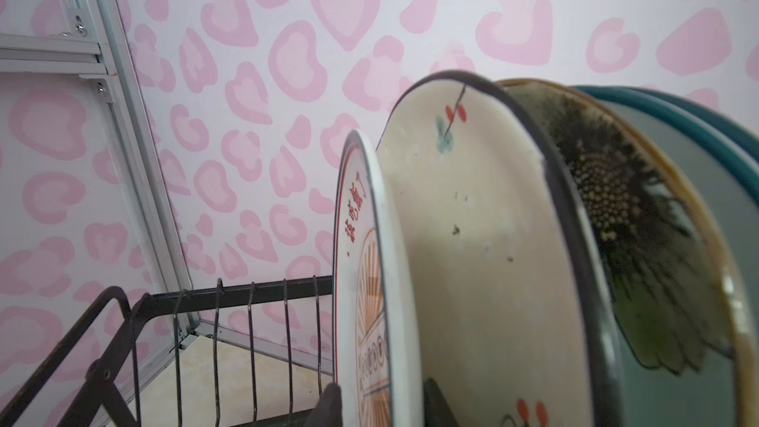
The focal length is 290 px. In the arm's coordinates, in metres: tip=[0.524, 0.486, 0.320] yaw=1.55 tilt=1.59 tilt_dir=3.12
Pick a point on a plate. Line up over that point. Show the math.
Plate: at (481, 141)
Spot straight below the gripper: (379, 398)
Error right in the image ≈ 0.025 m
Error up in the image ≈ 0.018 m
Image right, in the arm's axes = (cos(yaw), sin(yaw)) = (cos(1.55), sin(1.55)) = (0.021, 1.000)
Image up, in the arm's axes = (-sin(yaw), cos(yaw)) = (-1.000, 0.021)
Move = error right × image right + error up × image up = 0.025 × (0.021, 1.000) + 0.018 × (-1.000, 0.021) = (-0.017, 0.025) m
Goal = tip + move = (0.524, 0.486) + (-0.017, 0.025) = (0.507, 0.511) m
Length of the move = √((-0.017)² + 0.025²) = 0.030 m
Already lined up (within 0.02 m)? 0.030 ≥ 0.02, so no
